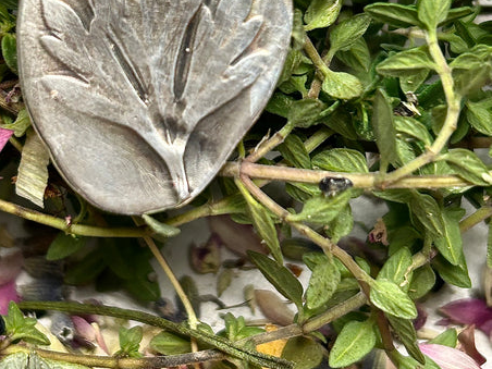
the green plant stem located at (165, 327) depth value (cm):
13.9
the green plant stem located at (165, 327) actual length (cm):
2.9
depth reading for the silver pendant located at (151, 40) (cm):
12.7
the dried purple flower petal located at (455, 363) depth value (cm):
13.9
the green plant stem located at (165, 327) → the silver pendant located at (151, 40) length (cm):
3.2
